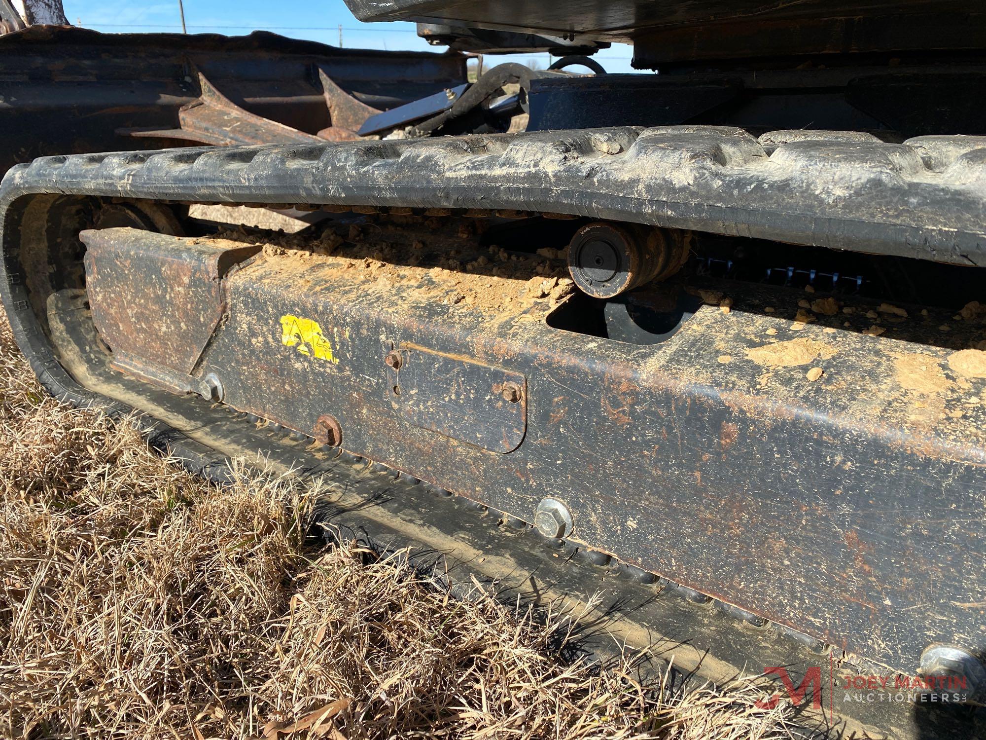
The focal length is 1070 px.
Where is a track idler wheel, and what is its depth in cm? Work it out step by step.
Location: (624, 256)
Endpoints: (568, 264), (689, 246)
Size in the image = √((689 − 568)² + (264 − 246)²) = 122 px
True size ≈ 17.0 cm
Distance = focal length × true size ÷ size in the image = 1070 × 17.0 ÷ 122 = 149.1 cm
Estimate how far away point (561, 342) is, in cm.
157.9
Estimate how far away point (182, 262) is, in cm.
209.7
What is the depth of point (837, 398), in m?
1.35
